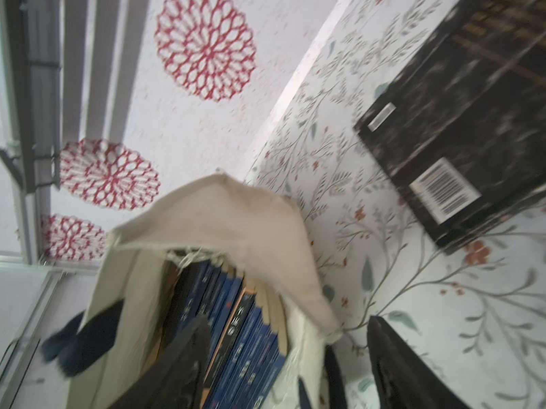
Work out how far pixel [262, 47] is from the camera's viewpoint. Approximately 42.9 centimeters.
Can you tell how far pixel [459, 344] is from the camera? Approximately 14.6 centimeters.
From pixel [262, 47], how far is pixel [459, 344]? Approximately 48.2 centimeters.
What's the distance between pixel [99, 150] and pixel [391, 319]? Approximately 62.2 centimeters.
what depth is pixel [391, 319] at Approximately 18.9 centimeters.
closer to camera: pixel [498, 180] or pixel [99, 150]? Pixel [498, 180].
How far off is pixel [496, 180] from whoever took this picture? Approximately 13.4 centimeters.
From this vantage point, how far off is pixel [206, 300]? Approximately 29.3 centimeters.
